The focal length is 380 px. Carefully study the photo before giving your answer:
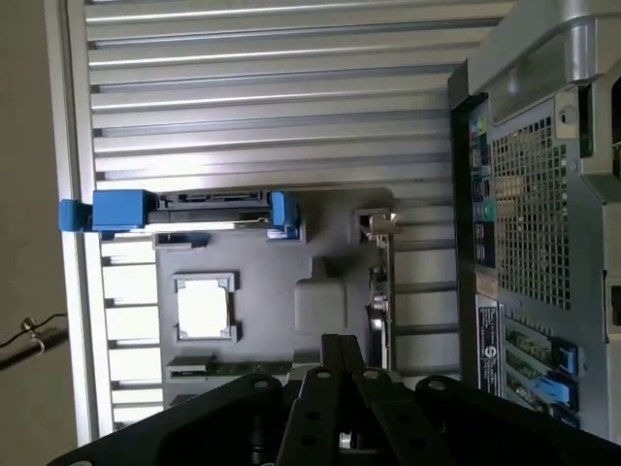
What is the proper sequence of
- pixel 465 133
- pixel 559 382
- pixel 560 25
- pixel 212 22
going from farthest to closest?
pixel 212 22
pixel 465 133
pixel 559 382
pixel 560 25

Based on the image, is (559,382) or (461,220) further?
(461,220)

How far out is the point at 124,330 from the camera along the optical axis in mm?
360

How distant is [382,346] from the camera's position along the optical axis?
0.275m

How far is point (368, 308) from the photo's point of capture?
299 millimetres

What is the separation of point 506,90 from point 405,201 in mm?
121

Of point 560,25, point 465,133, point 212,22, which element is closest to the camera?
point 560,25

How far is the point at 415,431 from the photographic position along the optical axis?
7.8cm

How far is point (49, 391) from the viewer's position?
1.222 meters

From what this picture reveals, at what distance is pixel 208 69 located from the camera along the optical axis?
0.352 metres

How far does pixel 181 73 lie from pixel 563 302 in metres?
0.353

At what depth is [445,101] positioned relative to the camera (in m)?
0.345

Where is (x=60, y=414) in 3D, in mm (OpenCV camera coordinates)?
(-807, 572, 1222)

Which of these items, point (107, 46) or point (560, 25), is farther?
point (107, 46)

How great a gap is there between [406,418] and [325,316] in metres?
0.126

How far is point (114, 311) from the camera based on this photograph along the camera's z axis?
360mm

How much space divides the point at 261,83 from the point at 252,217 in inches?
7.98

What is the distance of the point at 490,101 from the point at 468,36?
0.094 meters

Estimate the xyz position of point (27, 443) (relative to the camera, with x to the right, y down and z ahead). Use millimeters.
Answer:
(-921, 671, 1234)

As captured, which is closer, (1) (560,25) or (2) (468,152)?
(1) (560,25)

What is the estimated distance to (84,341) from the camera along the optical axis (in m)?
0.361

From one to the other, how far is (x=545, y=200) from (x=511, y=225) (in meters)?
0.047

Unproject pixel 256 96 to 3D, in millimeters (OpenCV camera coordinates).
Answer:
(-49, -130, 351)
